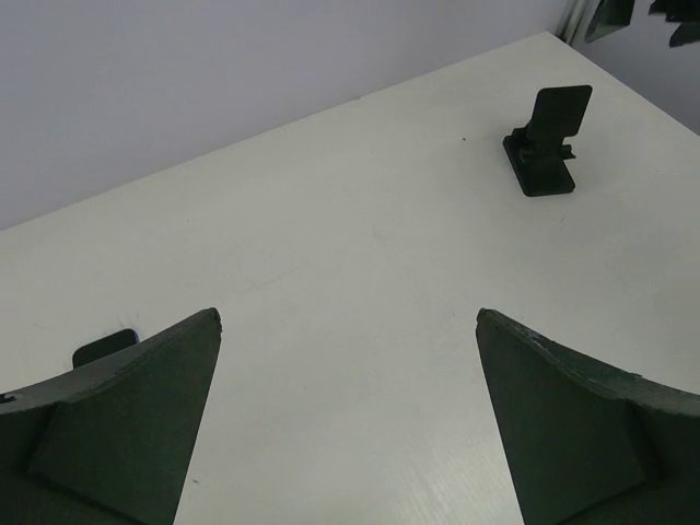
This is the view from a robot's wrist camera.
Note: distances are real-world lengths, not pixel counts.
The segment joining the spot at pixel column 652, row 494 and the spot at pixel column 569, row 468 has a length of 0.022 m.
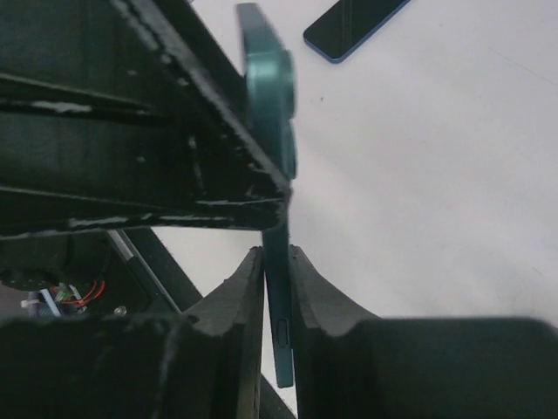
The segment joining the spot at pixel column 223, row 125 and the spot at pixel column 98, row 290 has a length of 0.421 m.
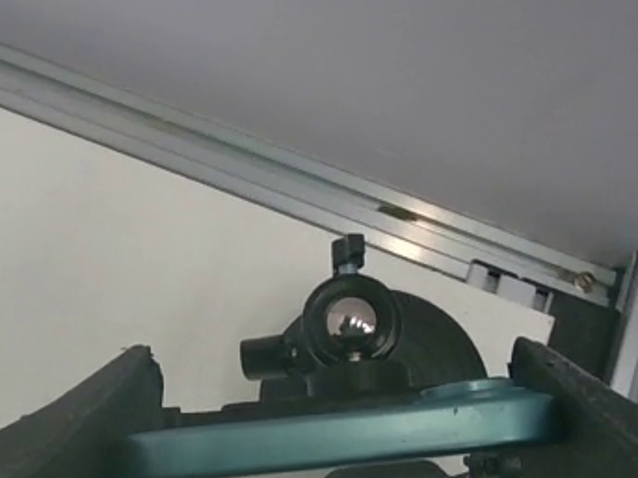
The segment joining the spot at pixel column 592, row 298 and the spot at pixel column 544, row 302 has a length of 0.033 m.
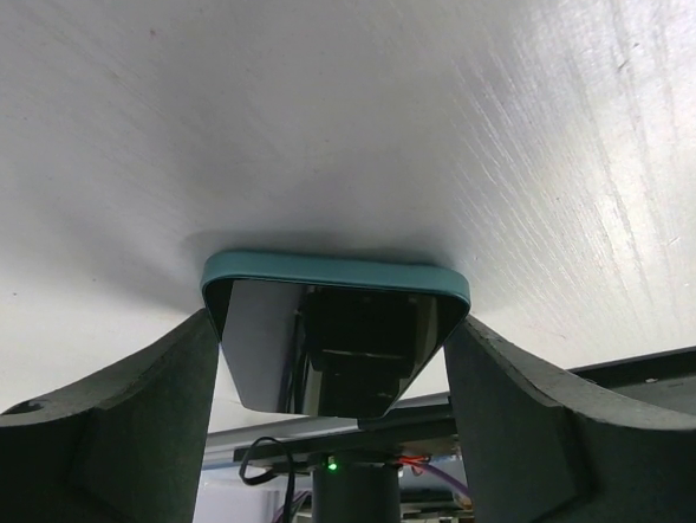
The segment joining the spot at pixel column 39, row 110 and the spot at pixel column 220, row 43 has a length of 0.035 m.
